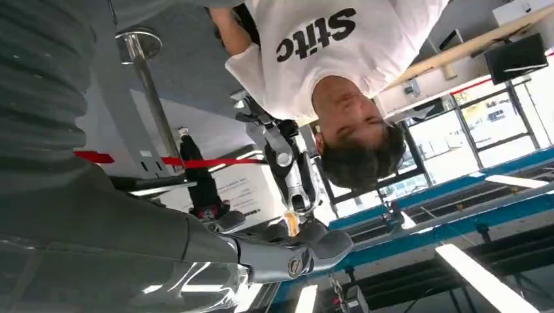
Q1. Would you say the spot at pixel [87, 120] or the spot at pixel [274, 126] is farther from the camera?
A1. the spot at pixel [274, 126]

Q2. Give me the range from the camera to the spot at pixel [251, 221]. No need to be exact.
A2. about 23 feet

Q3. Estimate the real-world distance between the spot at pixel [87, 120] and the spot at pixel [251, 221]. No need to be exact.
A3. about 20 feet

